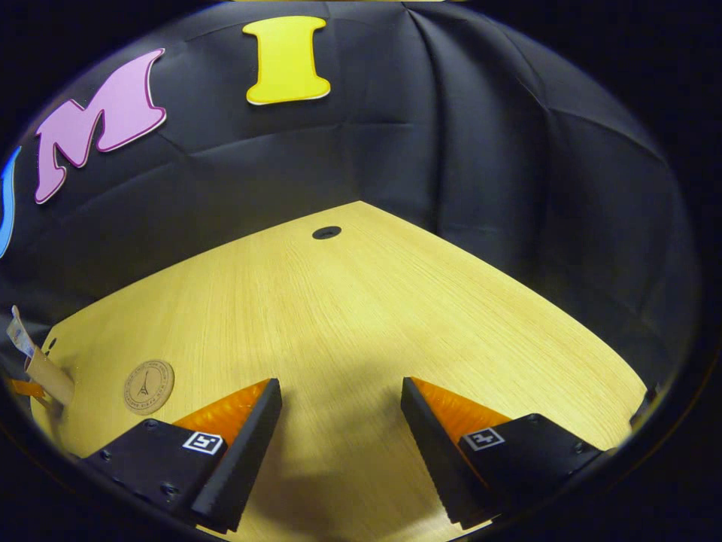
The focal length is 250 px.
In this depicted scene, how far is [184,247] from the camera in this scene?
410 mm

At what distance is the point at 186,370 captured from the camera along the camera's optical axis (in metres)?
0.177

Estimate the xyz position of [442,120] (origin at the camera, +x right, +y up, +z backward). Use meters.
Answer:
(0.189, 0.364, -0.405)

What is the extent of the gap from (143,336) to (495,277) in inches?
18.37

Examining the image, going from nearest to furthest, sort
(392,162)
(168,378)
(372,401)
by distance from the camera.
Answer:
(372,401) < (168,378) < (392,162)

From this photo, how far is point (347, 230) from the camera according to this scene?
0.410 meters

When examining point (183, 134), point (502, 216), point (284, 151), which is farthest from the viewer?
point (502, 216)

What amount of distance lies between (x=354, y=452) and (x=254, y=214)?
48.3 cm

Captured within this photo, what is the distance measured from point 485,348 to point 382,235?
0.254m

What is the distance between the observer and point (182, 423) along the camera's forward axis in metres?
0.065

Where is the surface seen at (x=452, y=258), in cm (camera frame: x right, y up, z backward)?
(11.5, 1.8, -28.8)

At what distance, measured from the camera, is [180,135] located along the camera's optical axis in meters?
0.269

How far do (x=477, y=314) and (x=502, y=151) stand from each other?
39.8 cm

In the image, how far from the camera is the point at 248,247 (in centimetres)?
42.0

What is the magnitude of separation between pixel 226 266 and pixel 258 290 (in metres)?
0.131

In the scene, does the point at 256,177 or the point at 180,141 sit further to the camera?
the point at 256,177

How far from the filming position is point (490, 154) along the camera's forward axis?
382mm

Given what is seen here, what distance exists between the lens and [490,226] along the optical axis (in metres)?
0.463

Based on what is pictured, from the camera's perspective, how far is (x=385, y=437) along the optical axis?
0.119 m

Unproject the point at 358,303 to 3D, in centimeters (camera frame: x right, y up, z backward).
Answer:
(-0.2, -3.7, -24.2)

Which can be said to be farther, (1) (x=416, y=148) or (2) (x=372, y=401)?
(1) (x=416, y=148)

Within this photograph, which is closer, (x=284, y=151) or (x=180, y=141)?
(x=180, y=141)

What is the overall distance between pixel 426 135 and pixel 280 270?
0.453 m
